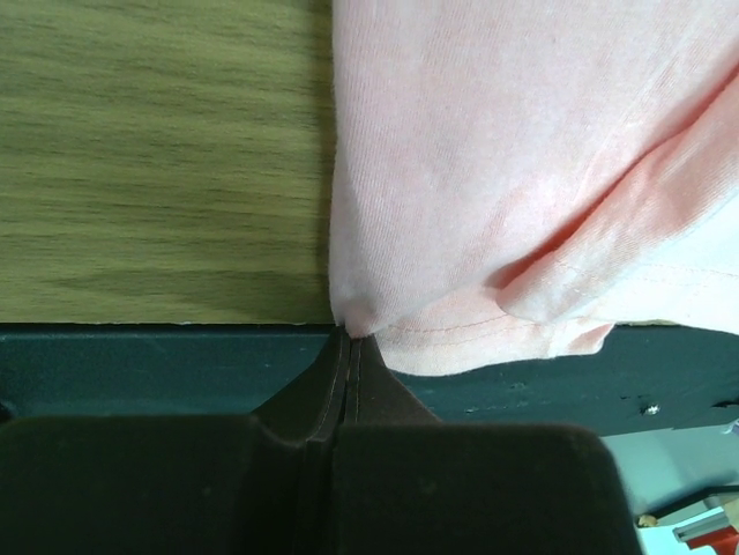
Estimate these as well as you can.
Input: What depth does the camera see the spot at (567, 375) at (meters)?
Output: 0.224 m
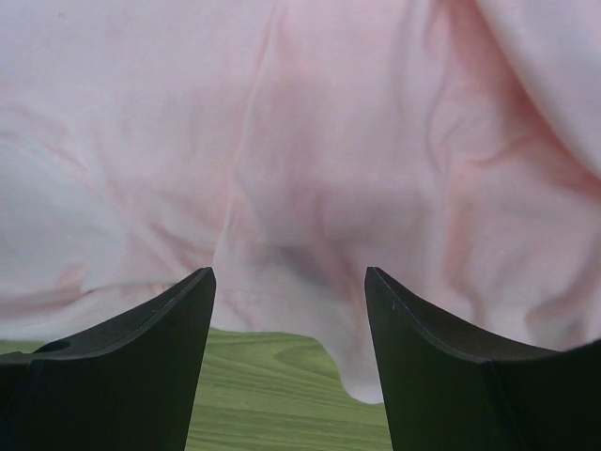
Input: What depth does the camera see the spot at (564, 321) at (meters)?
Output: 0.187 m
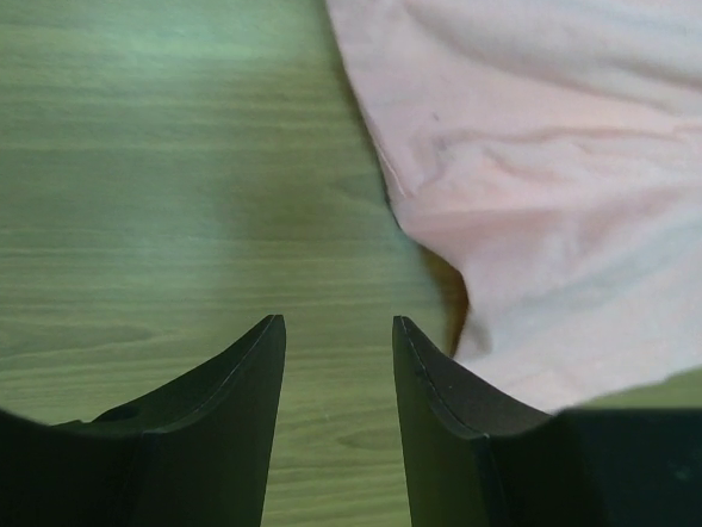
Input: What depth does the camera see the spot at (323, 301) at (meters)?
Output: 0.217 m
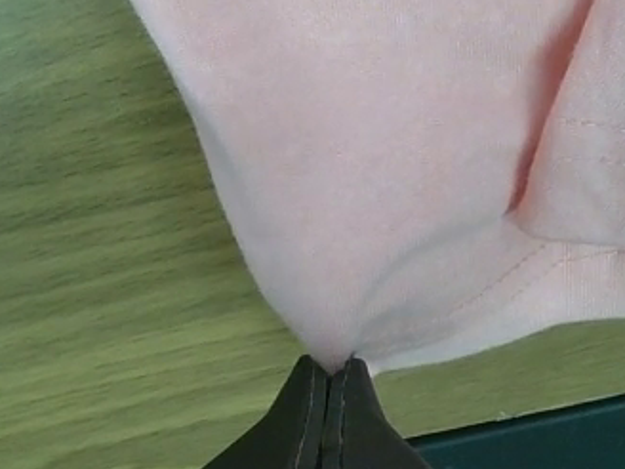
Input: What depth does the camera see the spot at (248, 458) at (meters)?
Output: 0.092 m
